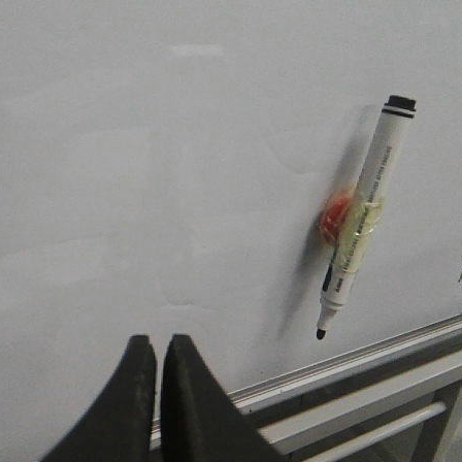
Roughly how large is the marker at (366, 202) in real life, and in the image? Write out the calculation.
Physical size ≈ 13.6 cm
Edges: (320, 338), (403, 97)
Size in the image = √((403 − 320)² + (338 − 97)²) = 255 px
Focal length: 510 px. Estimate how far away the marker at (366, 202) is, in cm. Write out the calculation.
Distance = focal length × physical size ÷ size in the image = 510 × 13.6 ÷ 255 = 27.2 cm
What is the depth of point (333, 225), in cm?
27.5
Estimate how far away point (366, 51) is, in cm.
24.9
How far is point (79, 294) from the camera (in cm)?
23.0
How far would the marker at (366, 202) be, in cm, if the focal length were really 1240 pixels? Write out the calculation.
Distance = focal length × physical size ÷ size in the image = 1240 × 13.6 ÷ 255 = 66.1 cm
